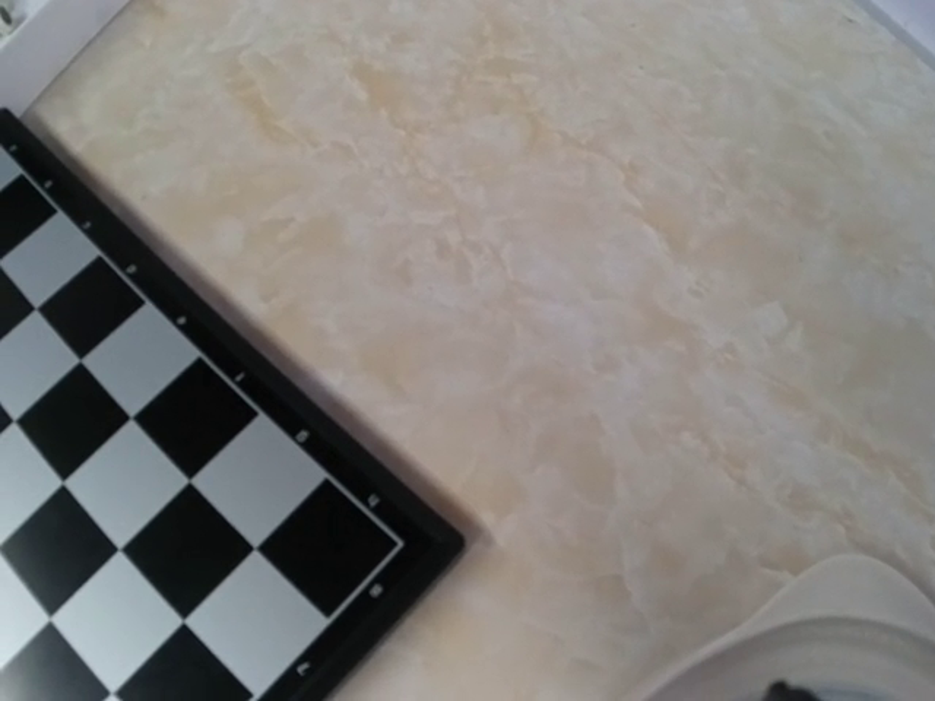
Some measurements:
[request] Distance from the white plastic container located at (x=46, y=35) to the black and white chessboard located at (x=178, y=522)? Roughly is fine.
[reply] Estimated: 24 cm.
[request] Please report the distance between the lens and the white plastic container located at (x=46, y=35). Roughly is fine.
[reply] The depth is 31 cm.
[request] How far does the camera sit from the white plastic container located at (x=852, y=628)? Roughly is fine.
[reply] It's about 21 cm away.
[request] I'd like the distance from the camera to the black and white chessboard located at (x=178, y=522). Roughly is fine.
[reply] 22 cm.
